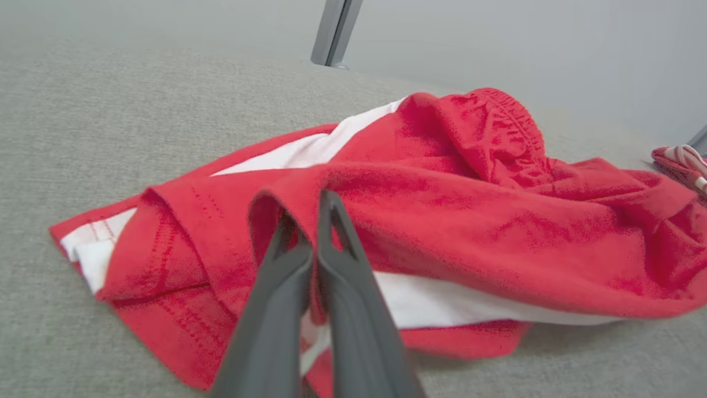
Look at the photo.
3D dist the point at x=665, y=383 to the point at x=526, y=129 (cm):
15.8
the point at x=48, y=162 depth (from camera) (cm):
16.5
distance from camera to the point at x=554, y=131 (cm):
37.8
